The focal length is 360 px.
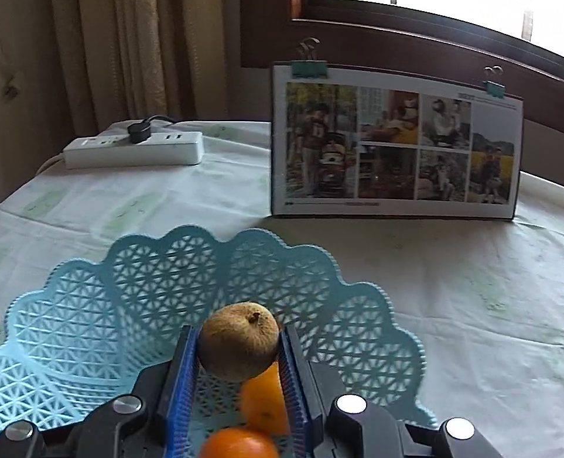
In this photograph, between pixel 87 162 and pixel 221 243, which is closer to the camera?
pixel 221 243

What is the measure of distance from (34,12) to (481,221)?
2.883ft

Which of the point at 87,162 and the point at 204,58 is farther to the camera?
the point at 204,58

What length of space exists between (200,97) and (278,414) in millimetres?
683

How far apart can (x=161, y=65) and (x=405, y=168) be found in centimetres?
52.5

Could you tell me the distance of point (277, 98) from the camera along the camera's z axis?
0.306 metres

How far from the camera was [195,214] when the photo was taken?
334mm

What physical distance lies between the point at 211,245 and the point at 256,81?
64.5cm

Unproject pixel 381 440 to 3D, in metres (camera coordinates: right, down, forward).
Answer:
(0.023, 0.045, 0.066)

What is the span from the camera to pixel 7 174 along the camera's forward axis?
580mm

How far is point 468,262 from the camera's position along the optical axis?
30.1 centimetres

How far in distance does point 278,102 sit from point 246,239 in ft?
0.486

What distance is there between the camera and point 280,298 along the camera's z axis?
214 mm

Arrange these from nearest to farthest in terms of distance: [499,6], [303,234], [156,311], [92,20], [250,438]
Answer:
[250,438] → [156,311] → [303,234] → [92,20] → [499,6]

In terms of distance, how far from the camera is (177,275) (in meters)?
0.219

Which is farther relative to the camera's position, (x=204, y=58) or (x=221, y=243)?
(x=204, y=58)

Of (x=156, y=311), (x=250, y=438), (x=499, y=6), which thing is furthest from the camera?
(x=499, y=6)

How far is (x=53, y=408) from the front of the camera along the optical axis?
144mm

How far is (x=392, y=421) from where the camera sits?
7.1cm

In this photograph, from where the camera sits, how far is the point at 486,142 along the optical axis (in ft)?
1.108

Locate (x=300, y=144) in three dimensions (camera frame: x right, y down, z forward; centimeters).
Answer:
(1.7, -7.6, 32.1)

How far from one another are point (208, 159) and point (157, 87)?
12.23 inches

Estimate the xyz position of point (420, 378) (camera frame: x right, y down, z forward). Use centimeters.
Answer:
(6.3, 6.4, 14.1)
